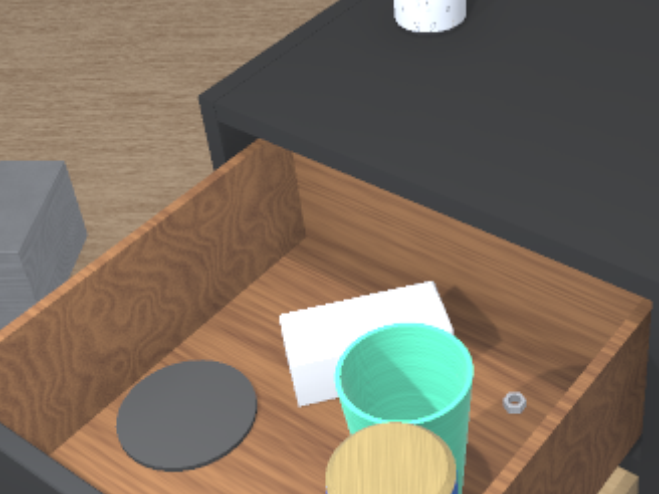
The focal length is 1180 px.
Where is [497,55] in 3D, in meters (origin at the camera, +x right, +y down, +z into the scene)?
(0.118, -0.135, 0.822)

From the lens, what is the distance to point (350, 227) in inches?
34.72

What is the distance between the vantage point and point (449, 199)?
2.325 ft

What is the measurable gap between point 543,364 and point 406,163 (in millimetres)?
175

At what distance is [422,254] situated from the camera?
841 mm

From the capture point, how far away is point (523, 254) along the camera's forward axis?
0.769 metres

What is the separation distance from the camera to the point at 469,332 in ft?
2.723

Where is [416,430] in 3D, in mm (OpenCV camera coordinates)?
(45, 94, 611)

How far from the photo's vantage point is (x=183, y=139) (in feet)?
9.556

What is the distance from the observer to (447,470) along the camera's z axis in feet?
1.934

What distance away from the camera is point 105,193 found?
9.118ft

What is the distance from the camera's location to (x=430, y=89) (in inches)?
31.44

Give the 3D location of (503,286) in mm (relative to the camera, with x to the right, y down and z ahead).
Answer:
(119, 27, 802)
